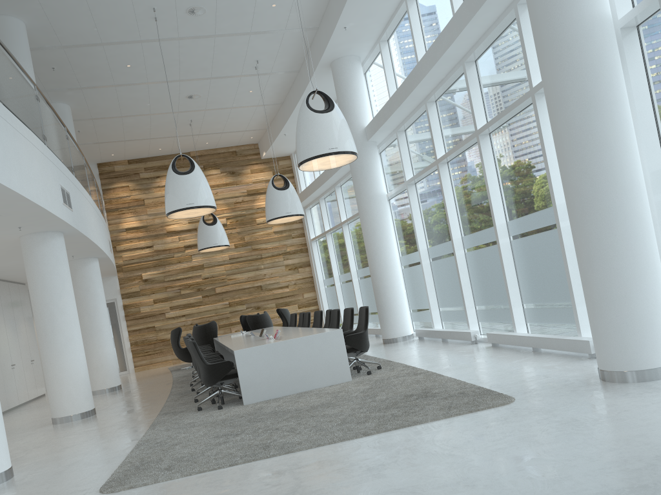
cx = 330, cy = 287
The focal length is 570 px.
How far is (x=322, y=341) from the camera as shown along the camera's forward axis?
25.6ft

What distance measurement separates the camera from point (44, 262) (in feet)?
30.3

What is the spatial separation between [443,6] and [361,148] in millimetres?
3551

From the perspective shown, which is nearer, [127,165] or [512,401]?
[512,401]

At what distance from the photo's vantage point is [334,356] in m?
7.82

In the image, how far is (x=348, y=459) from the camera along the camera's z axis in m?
4.22

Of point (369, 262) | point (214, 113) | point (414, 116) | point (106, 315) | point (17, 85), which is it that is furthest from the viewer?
point (214, 113)

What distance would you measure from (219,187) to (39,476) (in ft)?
46.4

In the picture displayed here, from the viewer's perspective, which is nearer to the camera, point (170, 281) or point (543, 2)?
point (543, 2)

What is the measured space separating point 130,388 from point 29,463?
677 centimetres

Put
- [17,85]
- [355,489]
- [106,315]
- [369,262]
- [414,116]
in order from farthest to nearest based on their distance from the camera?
[106,315] > [369,262] > [414,116] > [17,85] > [355,489]

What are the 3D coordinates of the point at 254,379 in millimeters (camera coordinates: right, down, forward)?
(-1000, 1217, 7544)

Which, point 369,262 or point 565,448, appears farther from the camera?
point 369,262

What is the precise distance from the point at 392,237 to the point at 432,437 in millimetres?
8131

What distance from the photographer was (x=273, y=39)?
1194cm

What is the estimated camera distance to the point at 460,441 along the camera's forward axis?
13.6 ft

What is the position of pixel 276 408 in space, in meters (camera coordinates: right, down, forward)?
(-0.64, 1.45, 6.81)

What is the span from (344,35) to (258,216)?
8.71m

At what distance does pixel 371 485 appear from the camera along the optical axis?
3.58 meters

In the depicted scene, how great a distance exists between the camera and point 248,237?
18.9m

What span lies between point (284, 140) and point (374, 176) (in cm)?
621

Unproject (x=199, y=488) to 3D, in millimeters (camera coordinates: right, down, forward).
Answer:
(-955, 1476, 4181)

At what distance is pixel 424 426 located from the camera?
4.76 meters
